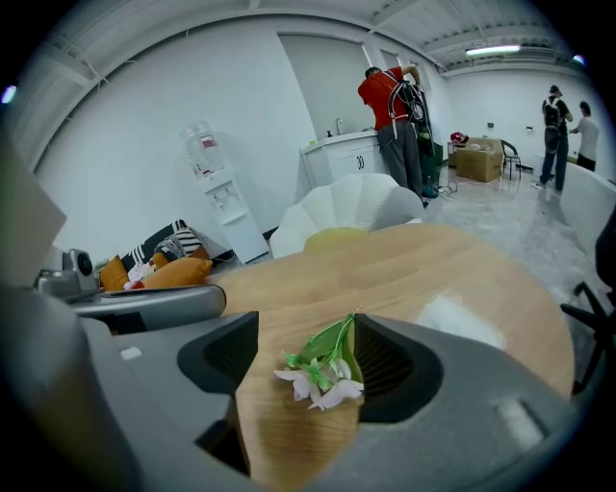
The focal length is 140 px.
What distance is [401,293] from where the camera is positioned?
0.20 meters

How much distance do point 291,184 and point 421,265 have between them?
149.4 centimetres

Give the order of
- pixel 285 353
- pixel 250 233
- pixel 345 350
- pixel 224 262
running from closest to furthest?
pixel 345 350
pixel 285 353
pixel 250 233
pixel 224 262

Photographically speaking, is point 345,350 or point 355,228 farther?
point 355,228

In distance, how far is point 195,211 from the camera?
1243 mm

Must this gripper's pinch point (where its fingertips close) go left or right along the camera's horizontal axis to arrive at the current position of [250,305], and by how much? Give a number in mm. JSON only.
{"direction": "left", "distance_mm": 102}

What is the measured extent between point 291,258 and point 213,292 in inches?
11.07

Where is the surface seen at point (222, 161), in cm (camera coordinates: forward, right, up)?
(102.8, -68.0, 67.4)

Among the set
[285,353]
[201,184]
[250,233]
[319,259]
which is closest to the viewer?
[285,353]

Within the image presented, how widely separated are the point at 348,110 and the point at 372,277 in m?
2.10

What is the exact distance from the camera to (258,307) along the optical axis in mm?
263

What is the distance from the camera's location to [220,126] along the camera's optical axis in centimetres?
103.1

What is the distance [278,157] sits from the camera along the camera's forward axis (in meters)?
1.35

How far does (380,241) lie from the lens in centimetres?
31.4

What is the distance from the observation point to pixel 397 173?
1.19 meters

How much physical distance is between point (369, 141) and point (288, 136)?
803 mm

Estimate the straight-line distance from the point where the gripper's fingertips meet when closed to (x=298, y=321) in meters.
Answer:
0.13

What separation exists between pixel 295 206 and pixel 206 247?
1112 millimetres

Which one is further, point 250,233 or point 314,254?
point 250,233

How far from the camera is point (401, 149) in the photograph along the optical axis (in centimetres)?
106.2

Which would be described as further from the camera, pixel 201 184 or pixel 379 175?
pixel 201 184

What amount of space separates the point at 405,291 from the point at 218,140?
1671mm

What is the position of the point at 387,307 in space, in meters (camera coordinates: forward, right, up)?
(0.186, 0.122, -0.096)

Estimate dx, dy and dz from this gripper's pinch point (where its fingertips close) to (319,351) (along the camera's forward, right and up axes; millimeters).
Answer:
(32, 23, -67)

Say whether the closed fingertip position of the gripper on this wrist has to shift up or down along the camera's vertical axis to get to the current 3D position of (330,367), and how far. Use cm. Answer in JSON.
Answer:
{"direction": "down", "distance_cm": 7.8}

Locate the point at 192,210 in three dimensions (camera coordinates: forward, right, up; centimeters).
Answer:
(122.7, -111.3, 31.7)

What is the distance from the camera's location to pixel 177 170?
3.371 ft
